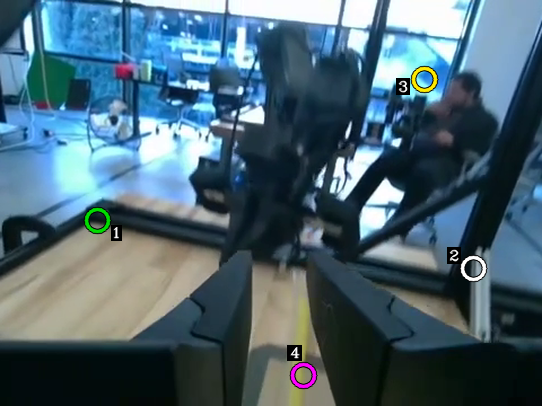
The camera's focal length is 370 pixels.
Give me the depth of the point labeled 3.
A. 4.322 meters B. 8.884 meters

A

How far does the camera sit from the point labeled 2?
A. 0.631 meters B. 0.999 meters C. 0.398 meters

A

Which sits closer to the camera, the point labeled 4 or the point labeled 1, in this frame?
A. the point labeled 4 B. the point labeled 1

A

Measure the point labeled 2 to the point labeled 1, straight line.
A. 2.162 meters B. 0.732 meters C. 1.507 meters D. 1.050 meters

B

